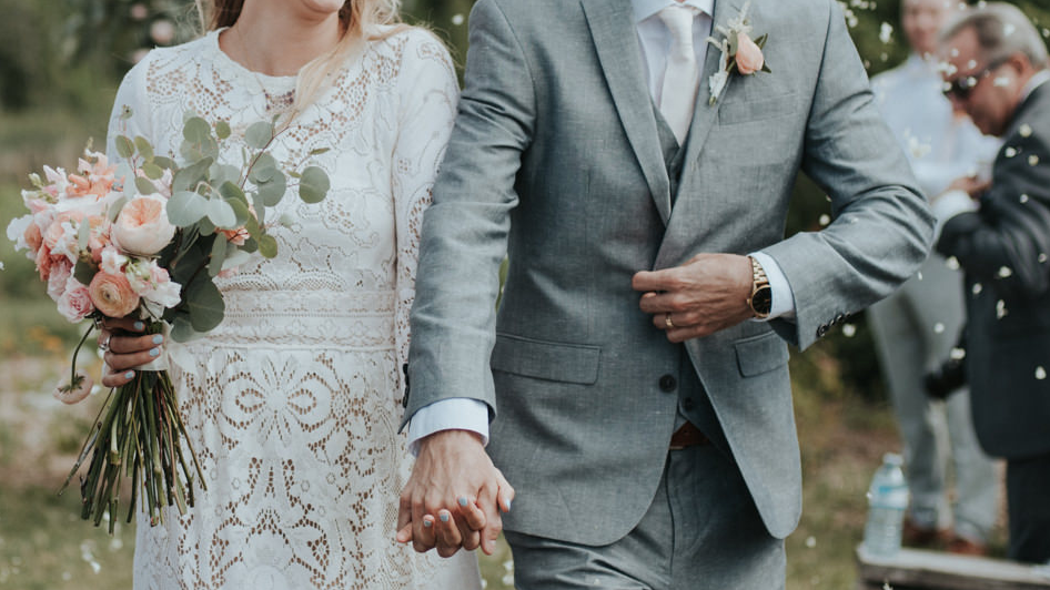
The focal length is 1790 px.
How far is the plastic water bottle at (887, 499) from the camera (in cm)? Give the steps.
Edges: (892, 453), (879, 558)
Physical size ≈ 29.5 cm
Apparent size = √((892 − 879)² + (558 − 453)²) = 106 px
Depth = focal length × physical size ÷ apparent size = 1790 × 29.5 ÷ 106 = 498.2 cm
